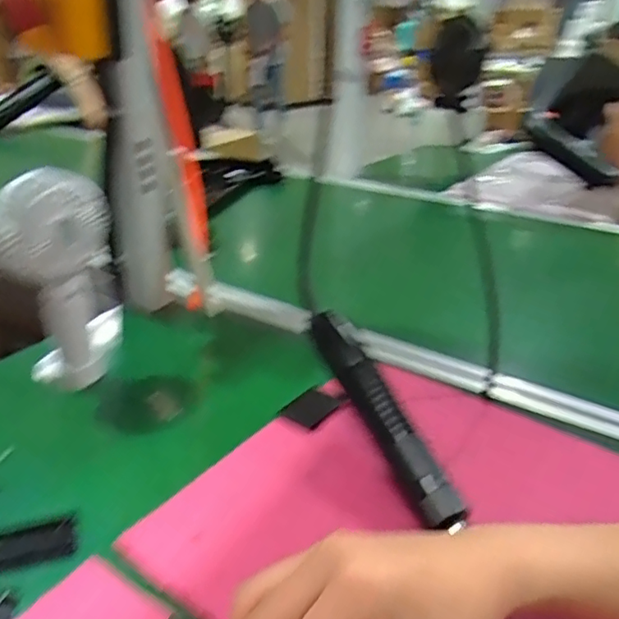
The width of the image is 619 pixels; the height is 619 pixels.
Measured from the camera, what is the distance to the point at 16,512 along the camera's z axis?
39.7 centimetres

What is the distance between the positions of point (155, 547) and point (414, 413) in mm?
233

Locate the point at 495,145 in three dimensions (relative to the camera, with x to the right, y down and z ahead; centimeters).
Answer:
(52.0, -45.8, 159.7)

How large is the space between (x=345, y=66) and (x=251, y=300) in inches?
32.72

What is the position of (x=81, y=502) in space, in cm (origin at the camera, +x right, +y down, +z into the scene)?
(-16.4, 13.8, 41.0)

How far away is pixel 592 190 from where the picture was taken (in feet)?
3.339

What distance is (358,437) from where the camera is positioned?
17.83 inches

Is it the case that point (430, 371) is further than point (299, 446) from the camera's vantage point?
Yes

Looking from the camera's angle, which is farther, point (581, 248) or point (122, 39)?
point (581, 248)

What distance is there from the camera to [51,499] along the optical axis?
411 mm

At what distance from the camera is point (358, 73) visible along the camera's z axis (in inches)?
50.33

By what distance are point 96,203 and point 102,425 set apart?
7.65 inches

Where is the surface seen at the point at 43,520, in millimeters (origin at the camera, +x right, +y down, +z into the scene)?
(-181, 144, 389)

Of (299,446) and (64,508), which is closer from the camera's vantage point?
(64,508)

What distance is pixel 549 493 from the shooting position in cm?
43.6

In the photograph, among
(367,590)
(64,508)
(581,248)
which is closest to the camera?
(367,590)

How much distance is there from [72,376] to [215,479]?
7.80 inches

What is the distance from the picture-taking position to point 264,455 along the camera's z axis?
44.7 cm

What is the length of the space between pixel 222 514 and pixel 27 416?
231mm

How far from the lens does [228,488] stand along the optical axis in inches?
16.20

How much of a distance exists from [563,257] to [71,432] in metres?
0.959

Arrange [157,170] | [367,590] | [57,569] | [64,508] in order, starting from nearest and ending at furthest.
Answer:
[367,590] → [57,569] → [64,508] → [157,170]

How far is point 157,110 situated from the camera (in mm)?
615
